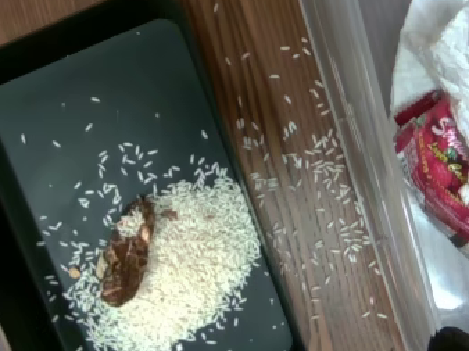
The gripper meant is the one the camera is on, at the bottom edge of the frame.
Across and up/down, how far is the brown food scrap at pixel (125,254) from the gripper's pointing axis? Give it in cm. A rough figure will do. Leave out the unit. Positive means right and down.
(-6, 10)
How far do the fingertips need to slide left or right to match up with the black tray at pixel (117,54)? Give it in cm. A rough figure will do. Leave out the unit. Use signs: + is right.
-6
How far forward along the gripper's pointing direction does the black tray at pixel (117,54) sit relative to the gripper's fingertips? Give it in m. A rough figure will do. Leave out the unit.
0.23
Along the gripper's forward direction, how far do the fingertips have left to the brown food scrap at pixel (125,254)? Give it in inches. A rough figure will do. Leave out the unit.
7
